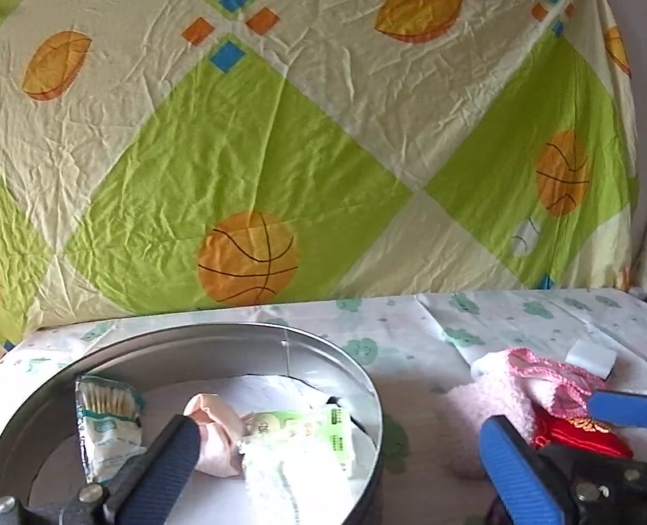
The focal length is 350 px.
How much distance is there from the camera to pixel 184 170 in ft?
1.457

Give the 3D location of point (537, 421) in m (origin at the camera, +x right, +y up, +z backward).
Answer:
(0.142, -0.100, -0.182)

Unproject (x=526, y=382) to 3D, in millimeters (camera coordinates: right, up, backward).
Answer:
(140, -78, -203)

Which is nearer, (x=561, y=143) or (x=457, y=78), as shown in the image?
(x=457, y=78)

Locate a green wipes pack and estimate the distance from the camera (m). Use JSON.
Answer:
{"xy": [297, 444], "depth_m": 0.184}

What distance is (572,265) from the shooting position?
552 millimetres

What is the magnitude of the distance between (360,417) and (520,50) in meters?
0.600

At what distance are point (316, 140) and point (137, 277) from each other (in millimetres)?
325

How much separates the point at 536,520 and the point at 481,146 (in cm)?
53.0

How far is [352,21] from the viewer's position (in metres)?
0.415

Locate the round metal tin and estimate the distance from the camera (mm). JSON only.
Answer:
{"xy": [177, 364], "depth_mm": 308}

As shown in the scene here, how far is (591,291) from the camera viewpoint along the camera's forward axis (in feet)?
1.765

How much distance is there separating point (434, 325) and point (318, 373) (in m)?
0.215

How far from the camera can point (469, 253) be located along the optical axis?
54.5 centimetres

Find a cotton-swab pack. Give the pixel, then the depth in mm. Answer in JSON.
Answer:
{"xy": [108, 427], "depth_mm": 190}

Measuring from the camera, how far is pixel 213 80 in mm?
418

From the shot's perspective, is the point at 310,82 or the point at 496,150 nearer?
the point at 310,82

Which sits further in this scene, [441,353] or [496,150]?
[496,150]

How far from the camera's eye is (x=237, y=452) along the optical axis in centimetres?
19.7

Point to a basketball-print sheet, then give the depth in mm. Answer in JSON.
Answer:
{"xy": [291, 158], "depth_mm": 457}

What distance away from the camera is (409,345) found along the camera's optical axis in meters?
0.386
